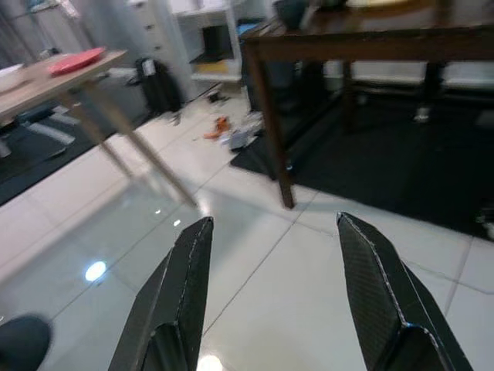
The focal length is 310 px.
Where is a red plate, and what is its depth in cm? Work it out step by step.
Pixel: (75, 61)
Edges: (48, 70), (104, 53)
Size in the image = √((104 - 48)² + (70 - 53)²) = 59 px
Real size ≈ 18.8 cm
Depth = focal length · real size / size in the image = 310 · 18.8 / 59 = 98.8 cm
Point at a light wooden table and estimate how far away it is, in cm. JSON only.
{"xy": [58, 78], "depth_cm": 92.9}
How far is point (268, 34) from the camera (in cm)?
82.8
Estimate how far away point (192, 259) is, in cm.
8.3
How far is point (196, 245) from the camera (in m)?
0.089
